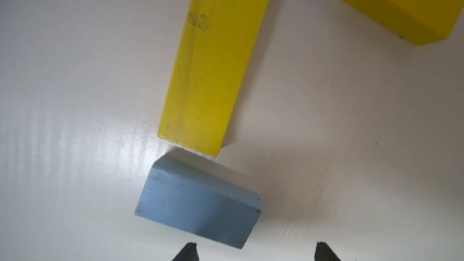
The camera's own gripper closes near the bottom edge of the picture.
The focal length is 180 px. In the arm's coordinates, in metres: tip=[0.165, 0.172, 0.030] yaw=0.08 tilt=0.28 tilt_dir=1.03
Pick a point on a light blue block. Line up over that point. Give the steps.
Light blue block: pixel (188, 199)
Going straight down, the gripper lands at: (251, 243)
Offset right in the picture ≈ -0.034 m
Offset up in the picture ≈ 0.030 m
Picture right, in the arm's axes = (cos(yaw), sin(yaw)) = (cos(0.08), sin(0.08)) = (0.997, 0.080)
Picture up, in the arm's axes = (-sin(yaw), cos(yaw)) = (-0.080, 0.997)
Move = offset right × picture right + offset up × picture up = -0.034 × (0.997, 0.080) + 0.030 × (-0.080, 0.997) = (-0.036, 0.027) m
Target = tip + move = (0.165, 0.172) + (-0.036, 0.027) = (0.129, 0.199) m
Distance to move = √((-0.036)² + 0.027²) = 0.045 m
Lined up before the move (within 0.02 m)? 0.045 ≥ 0.02, so no
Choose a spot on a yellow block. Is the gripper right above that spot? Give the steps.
Yellow block: pixel (223, 23)
Going straight down, the gripper lands at: (251, 243)
Offset right in the picture ≈ -0.013 m
Offset up in the picture ≈ 0.105 m
Picture right, in the arm's axes = (cos(yaw), sin(yaw)) = (cos(0.08), sin(0.08)) = (0.997, 0.080)
Picture up, in the arm's axes = (-sin(yaw), cos(yaw)) = (-0.080, 0.997)
Move = offset right × picture right + offset up × picture up = -0.013 × (0.997, 0.080) + 0.105 × (-0.080, 0.997) = (-0.021, 0.104) m
Target = tip + move = (0.165, 0.172) + (-0.021, 0.104) = (0.144, 0.276) m
Distance to move = √((-0.021)² + 0.104²) = 0.106 m
Lined up (within 0.02 m)? 0.106 ≥ 0.02, so no
